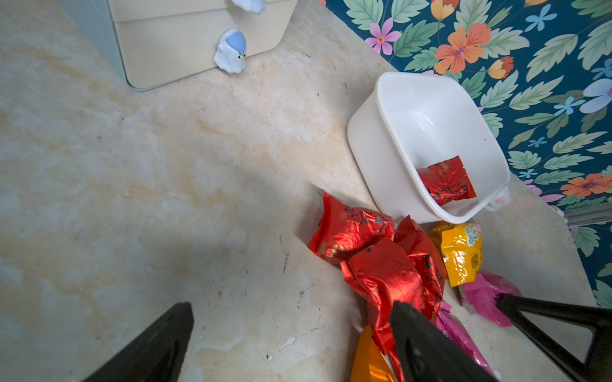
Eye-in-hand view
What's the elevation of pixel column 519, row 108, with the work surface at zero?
Its height is 7.6 centimeters.
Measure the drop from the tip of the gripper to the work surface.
The drop is 7.6 centimeters.
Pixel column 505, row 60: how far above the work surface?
It's 10.4 centimeters up.
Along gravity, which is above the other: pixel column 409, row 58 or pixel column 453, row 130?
It's pixel column 453, row 130.
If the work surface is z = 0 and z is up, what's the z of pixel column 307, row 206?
Its height is 0.0 centimeters.
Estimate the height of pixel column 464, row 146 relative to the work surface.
It's 4.2 centimeters up.
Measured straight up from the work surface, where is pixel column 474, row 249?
It's 5.7 centimeters up.
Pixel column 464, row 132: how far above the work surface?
It's 5.0 centimeters up.
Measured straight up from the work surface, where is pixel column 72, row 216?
Its height is 0.0 centimeters.
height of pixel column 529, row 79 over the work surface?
It's 11.0 centimeters up.
